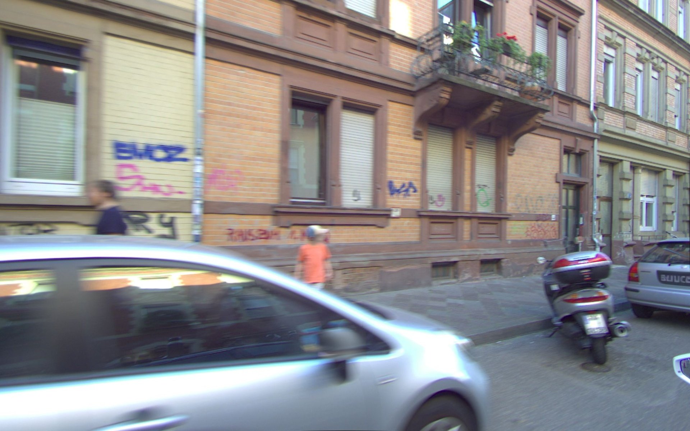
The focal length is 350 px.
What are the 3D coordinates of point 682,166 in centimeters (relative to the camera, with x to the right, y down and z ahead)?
(1434, -211, 1513)

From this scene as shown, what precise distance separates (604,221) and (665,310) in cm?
709

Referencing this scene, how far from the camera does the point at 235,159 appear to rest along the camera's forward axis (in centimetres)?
550

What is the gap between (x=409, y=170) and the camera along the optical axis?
7.30 meters

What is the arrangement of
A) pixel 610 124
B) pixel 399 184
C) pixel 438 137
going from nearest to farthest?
1. pixel 399 184
2. pixel 438 137
3. pixel 610 124

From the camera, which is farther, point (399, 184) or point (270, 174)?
point (399, 184)

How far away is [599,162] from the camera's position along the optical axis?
12.0 metres

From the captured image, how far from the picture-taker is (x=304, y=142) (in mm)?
6848

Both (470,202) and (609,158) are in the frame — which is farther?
(609,158)

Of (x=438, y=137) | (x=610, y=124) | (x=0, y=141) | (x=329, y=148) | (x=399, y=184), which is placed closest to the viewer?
(x=0, y=141)

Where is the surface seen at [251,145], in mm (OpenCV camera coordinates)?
(-1532, -1116, 5627)

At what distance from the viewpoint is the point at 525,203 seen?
941cm

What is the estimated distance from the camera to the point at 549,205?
10026mm

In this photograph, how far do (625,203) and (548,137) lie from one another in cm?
537

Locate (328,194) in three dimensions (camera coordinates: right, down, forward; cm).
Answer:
(-35, -41, 643)

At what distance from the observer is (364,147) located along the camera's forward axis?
6.92 m

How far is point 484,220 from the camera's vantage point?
8.63 metres

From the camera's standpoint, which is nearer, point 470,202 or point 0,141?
point 0,141

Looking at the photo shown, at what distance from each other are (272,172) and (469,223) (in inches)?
191

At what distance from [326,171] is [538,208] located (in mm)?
6523

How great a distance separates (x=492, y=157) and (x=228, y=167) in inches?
256

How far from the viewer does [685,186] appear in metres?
15.3

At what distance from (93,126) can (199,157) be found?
130 centimetres
